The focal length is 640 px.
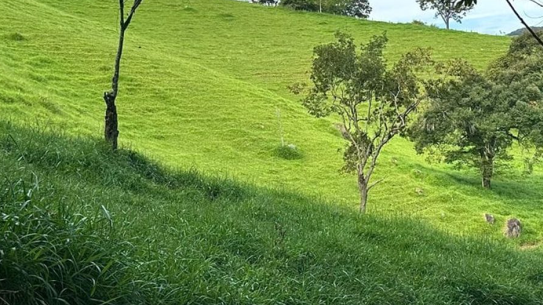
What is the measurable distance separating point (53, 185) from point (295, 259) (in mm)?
3018

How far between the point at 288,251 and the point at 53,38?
117ft

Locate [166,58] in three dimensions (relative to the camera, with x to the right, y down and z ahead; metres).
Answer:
(-7.12, -6.48, 43.69)

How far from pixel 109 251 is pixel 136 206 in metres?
4.72

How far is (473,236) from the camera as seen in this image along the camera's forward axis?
14060 millimetres

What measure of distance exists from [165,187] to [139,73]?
27721mm

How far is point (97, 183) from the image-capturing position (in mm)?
10789

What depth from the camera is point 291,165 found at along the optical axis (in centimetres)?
2980

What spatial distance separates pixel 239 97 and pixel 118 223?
1263 inches

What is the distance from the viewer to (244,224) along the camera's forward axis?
9.46m

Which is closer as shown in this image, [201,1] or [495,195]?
[495,195]

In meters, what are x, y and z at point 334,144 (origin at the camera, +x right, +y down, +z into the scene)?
(3.34, -0.44, 33.45)

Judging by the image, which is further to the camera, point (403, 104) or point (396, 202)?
point (396, 202)

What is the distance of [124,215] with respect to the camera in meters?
7.48

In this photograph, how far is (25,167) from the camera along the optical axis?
9.26m

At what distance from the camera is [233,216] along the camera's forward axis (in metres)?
10.1

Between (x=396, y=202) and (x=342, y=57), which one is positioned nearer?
(x=342, y=57)

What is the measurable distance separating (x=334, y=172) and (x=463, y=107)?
258 inches

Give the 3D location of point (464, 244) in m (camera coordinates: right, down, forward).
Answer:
(3.61, 1.70, 11.93)

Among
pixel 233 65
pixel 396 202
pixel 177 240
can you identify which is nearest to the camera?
pixel 177 240

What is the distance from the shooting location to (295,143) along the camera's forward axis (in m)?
32.5

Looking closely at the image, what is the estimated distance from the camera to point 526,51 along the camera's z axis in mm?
41310

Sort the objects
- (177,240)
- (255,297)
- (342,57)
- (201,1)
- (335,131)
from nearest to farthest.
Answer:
(255,297) < (177,240) < (342,57) < (335,131) < (201,1)
